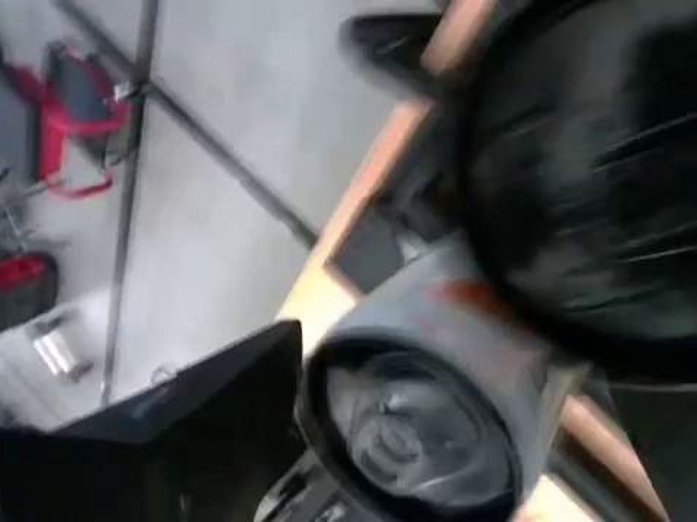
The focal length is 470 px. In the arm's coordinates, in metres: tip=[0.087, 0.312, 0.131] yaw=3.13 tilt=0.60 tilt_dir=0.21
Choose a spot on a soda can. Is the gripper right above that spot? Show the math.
Soda can: at (411, 421)
Where the gripper would land: (443, 347)
Gap right in the picture: about 0.005 m (measured parallel to the ground, though from here the point appears left of the landing spot)
Gap up in the picture: about -0.002 m
Picture right, in the arm's axes = (cos(yaw), sin(yaw)) = (cos(3.13), sin(3.13)) = (-1.000, 0.012)
Picture up, in the arm's axes = (-sin(yaw), cos(yaw)) = (-0.012, -1.000)
Move = gap right * picture right + gap up * picture up = 0.005 * (-1.000, 0.012) + (-0.002) * (-0.012, -1.000) = (-0.005, 0.002) m
Goal = tip + move = (0.087, 0.312) + (-0.005, 0.002) = (0.082, 0.314) m
Length of the move = sqrt((-0.005)^2 + 0.002^2) = 0.005 m
Lined up (within 0.02 m)? 0.005 < 0.02, so yes
